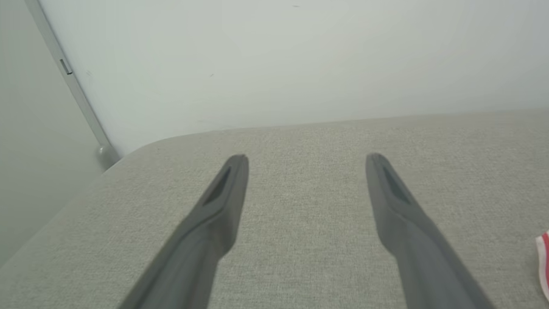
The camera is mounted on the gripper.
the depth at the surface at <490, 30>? 50.6 cm or so.
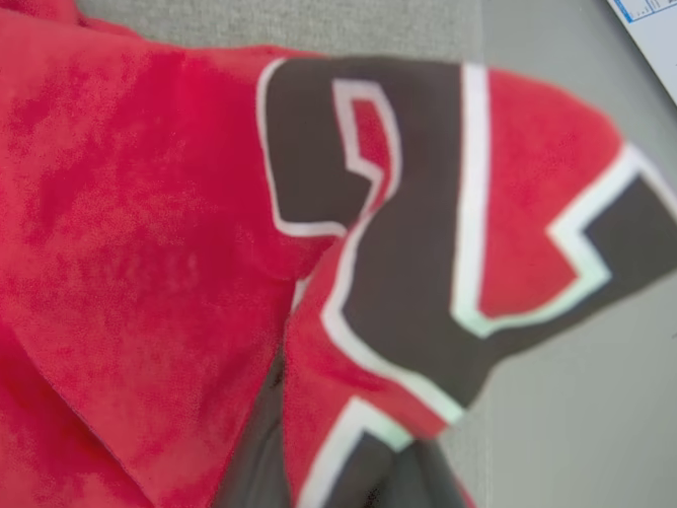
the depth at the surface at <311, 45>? 15.3 cm or so.
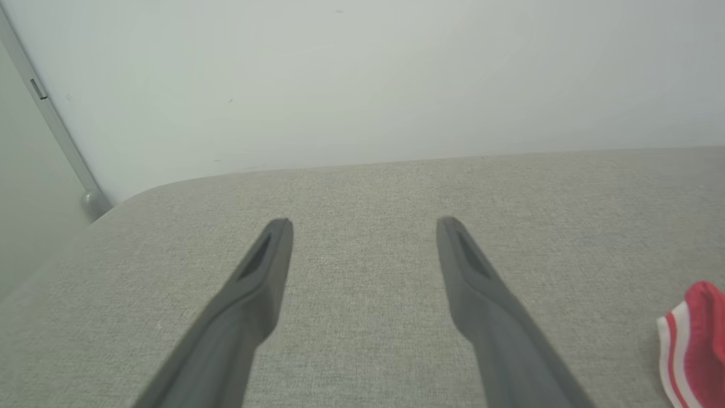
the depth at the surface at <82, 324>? 27.9 cm or so.
